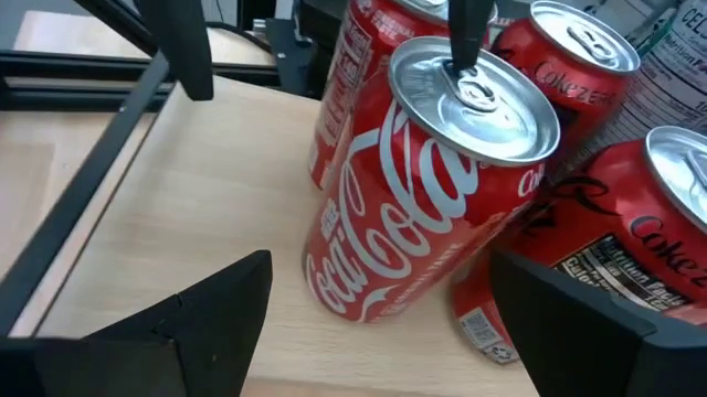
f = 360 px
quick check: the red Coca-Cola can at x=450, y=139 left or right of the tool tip Right, as far as I can tell.
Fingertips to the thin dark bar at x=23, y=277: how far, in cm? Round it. I estimate 13 centimeters.
